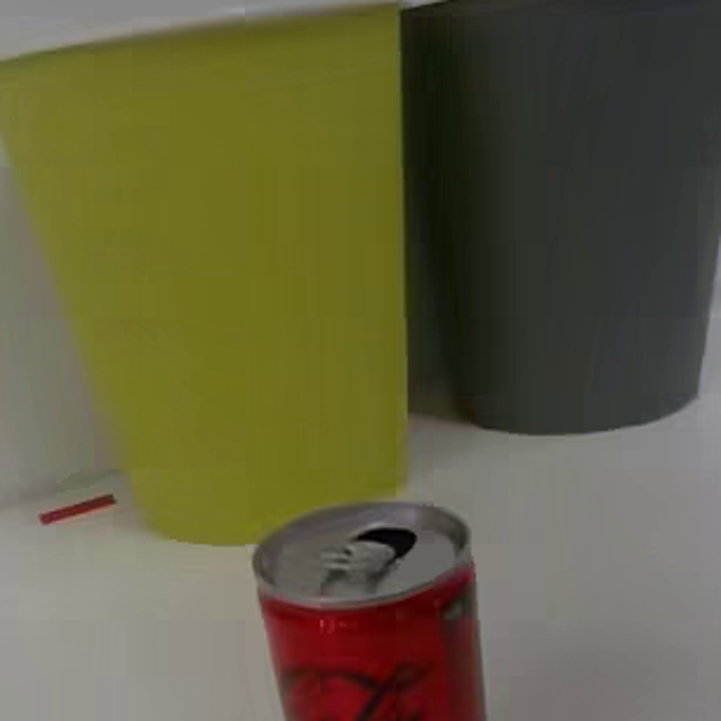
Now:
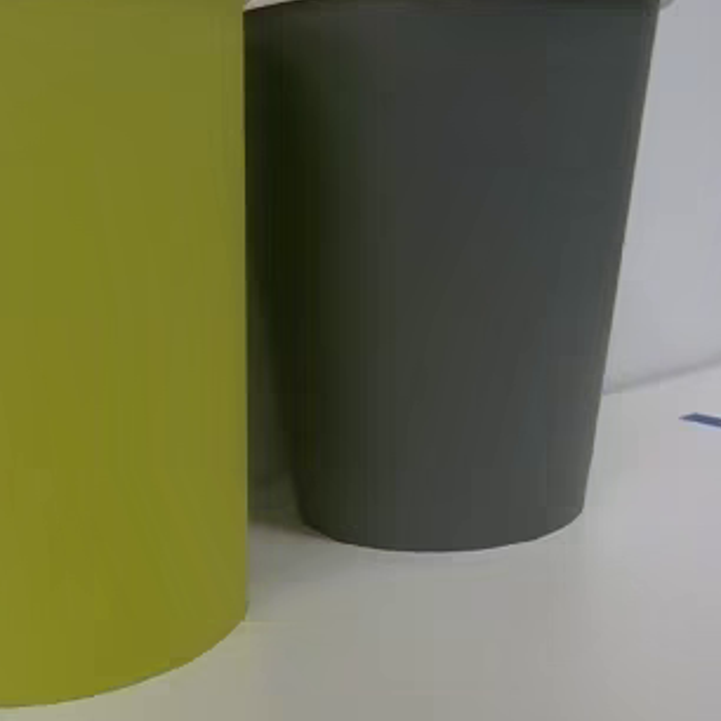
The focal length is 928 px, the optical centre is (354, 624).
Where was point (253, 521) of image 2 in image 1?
[417, 412]
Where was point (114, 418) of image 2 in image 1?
[306, 335]
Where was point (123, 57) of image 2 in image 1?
[311, 84]
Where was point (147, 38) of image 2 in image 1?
[327, 68]
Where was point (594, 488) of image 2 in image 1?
[711, 379]
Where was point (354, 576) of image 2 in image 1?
[491, 453]
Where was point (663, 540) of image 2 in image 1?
out of view
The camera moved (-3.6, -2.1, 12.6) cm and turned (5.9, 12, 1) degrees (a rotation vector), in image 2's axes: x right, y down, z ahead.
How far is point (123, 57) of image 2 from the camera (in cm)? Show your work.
In image 1: (311, 84)
Lens distortion: small
With the camera's turn undone = (311, 84) rotated by (-5.9, -12, -1) degrees = (110, 193)
Disparity in y = 193 - 57 = 136 px
Pixels from centre = 193 - 624 = -431 px
Depth = (focal length × move down - pixels from centre × move ahead) / disparity = (928 × (-2.1) - (-431) × 12.6) / 136 = (-1948.8 - (-5430.6)) / 136 = 3481.8 / 136 = 25.6 cm
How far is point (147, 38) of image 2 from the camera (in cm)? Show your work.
In image 1: (327, 68)
Lens distortion: small
With the camera's turn undone = (327, 68) rotated by (-5.9, -12, -1) degrees = (126, 180)
Disparity in y = 180 - 38 = 142 px
Pixels from centre = 180 - 624 = -444 px
Depth = (focal length × move down - pixels from centre × move ahead) / disparity = (928 × (-2.1) - (-444) × 12.6) / 142 = (-1948.8 - (-5594.4)) / 142 = 3645.6 / 142 = 25.7 cm
